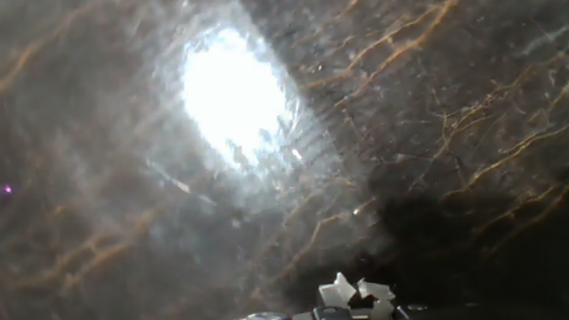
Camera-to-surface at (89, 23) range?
The range from the camera to the surface at (89, 23) is 38.8 centimetres.
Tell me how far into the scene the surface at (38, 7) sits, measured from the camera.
Measured from the camera, the surface at (38, 7) is 38.9 centimetres away.
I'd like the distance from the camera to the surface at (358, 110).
From the viewpoint of this photo, the surface at (358, 110) is 38.5 centimetres away.
